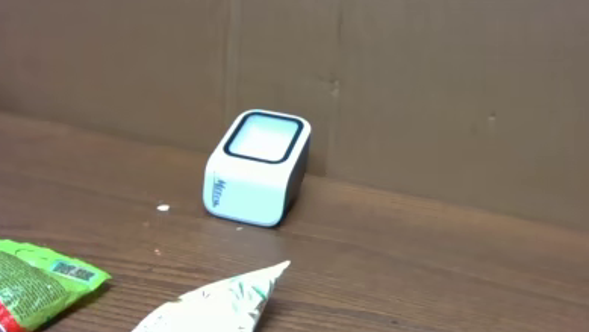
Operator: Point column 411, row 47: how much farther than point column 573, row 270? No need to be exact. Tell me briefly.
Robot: Depth difference is 97 millimetres.
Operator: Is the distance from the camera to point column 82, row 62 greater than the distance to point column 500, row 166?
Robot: Yes
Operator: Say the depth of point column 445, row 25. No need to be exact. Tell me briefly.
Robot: That's 563 millimetres.
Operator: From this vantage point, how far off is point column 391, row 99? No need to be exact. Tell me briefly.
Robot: It's roughly 608 millimetres from the lens.
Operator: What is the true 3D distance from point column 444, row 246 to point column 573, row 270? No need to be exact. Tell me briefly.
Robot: It comes to 136 millimetres.
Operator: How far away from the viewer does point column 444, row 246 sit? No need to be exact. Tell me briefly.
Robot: That's 514 millimetres.
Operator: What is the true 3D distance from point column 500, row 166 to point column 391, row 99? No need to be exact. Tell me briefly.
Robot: Around 158 millimetres.
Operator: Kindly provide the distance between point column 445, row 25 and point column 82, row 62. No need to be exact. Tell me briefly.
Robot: Somewhere around 508 millimetres.
